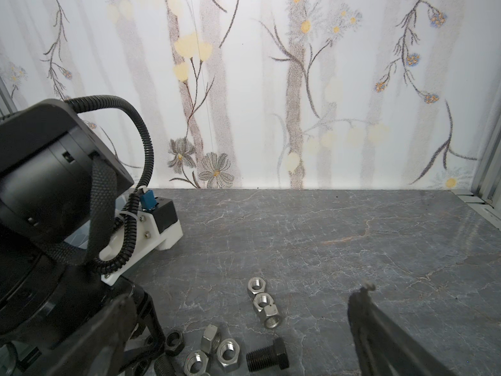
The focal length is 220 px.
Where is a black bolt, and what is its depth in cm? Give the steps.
Location: (271, 355)
Endpoints: (247, 361), (286, 352)
Apparent size = √((286 − 247)² + (361 − 352)²) = 40 px
Actual size ≈ 4.1 cm
Distance = focal length × actual size ÷ apparent size = 220 × 4.1 ÷ 40 = 22.5 cm
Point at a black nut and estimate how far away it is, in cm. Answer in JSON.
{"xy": [173, 343], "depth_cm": 24.6}
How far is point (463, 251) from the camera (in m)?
0.314
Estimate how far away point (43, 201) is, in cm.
11.9
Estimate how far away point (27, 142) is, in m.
0.113
